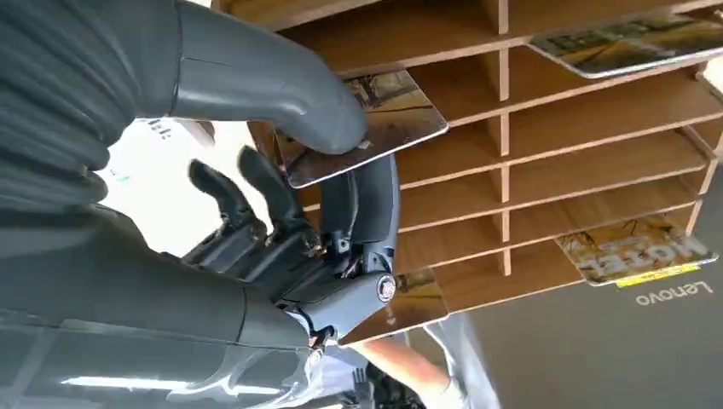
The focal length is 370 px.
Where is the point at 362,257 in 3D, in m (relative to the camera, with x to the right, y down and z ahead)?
(0.000, 0.019, 0.137)

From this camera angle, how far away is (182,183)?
0.28 metres

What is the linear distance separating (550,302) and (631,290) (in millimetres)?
72

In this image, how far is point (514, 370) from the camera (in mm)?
316

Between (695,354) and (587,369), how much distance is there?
79mm

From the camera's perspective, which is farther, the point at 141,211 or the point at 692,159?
the point at 141,211

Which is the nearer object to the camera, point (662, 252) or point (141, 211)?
point (662, 252)

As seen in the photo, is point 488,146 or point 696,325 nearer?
point 488,146

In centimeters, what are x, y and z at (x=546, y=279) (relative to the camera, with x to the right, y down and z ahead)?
(10.7, 4.2, 21.3)

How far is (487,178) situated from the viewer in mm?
193

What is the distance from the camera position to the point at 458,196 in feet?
0.63

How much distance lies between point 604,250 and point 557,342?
17.5 centimetres

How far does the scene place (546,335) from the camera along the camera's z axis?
1.082 feet

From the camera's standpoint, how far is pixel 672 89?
0.563 feet

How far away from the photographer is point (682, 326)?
0.30 metres

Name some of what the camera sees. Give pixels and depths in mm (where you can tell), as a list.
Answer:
- card (367, 127)
- wooden rack (554, 145): 167 mm

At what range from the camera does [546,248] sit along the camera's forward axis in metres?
0.22

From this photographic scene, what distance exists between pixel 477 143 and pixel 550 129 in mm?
34
